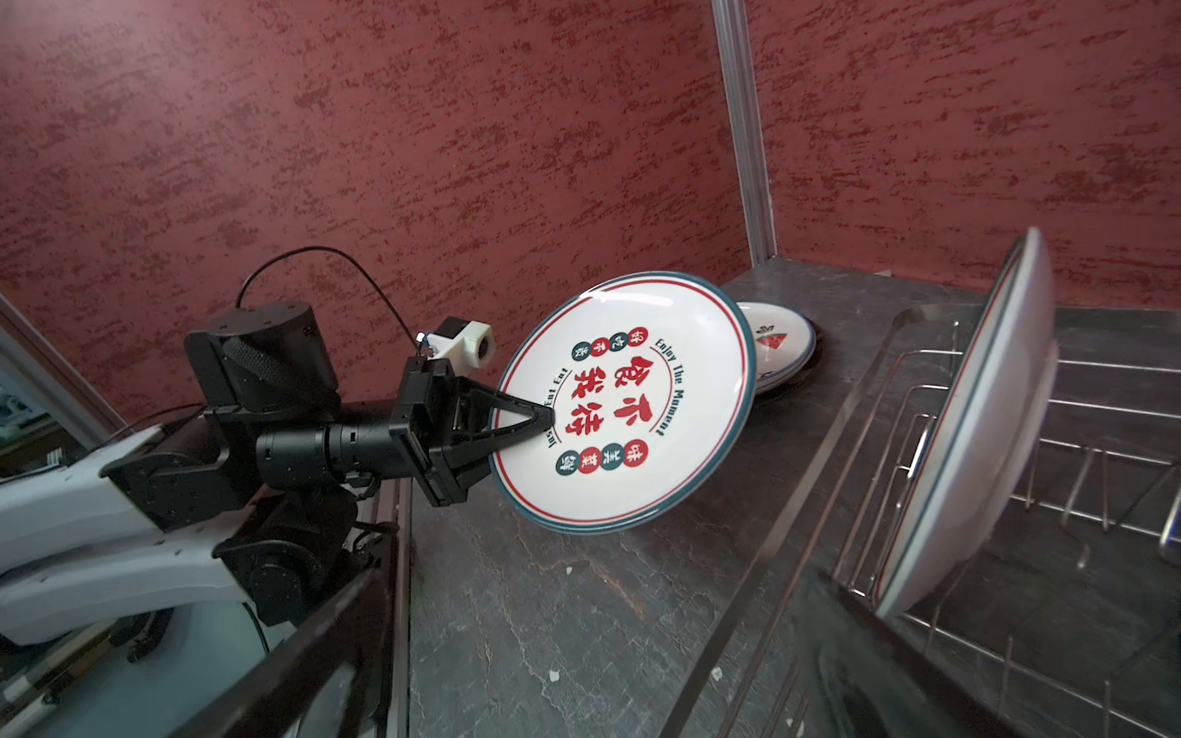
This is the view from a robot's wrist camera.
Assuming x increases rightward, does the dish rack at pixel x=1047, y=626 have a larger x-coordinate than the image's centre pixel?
Yes

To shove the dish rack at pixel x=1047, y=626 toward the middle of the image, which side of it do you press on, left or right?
Right

